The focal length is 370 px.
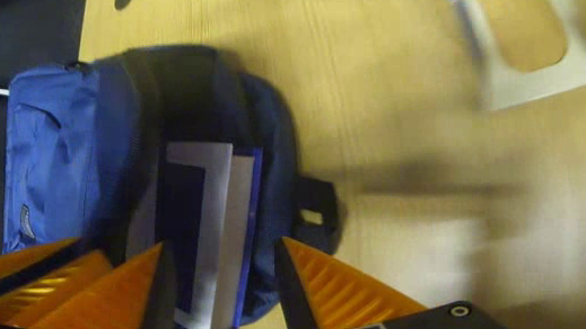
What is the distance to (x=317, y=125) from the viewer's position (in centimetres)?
27.7

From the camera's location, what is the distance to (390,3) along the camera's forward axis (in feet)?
0.793

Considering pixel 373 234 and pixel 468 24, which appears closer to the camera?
pixel 468 24

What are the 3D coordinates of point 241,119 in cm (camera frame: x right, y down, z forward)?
(-3.7, -3.6, 25.9)

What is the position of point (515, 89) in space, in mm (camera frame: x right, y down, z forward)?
(146, -43, 198)

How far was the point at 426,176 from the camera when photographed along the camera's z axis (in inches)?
9.20

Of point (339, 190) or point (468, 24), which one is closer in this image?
point (468, 24)

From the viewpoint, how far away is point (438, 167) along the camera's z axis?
22.9cm

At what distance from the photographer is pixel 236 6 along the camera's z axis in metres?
0.320

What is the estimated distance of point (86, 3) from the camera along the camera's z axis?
1.617 ft

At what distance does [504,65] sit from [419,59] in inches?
2.45

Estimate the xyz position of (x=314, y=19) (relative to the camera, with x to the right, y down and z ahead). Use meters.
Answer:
(0.022, -0.132, 0.277)

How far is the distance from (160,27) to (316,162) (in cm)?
26.9

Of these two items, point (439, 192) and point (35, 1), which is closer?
point (439, 192)

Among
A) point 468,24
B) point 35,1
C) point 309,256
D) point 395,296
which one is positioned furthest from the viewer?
point 35,1

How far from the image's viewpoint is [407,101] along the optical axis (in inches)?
9.45

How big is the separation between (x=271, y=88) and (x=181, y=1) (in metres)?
0.197

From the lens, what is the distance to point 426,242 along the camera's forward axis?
232 millimetres

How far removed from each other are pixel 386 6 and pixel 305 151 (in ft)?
0.458

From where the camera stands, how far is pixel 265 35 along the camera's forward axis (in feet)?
0.992

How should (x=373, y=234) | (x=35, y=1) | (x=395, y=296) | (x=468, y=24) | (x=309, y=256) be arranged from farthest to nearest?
1. (x=35, y=1)
2. (x=373, y=234)
3. (x=468, y=24)
4. (x=309, y=256)
5. (x=395, y=296)

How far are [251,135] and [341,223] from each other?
0.099m

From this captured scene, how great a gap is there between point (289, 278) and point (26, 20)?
630 mm
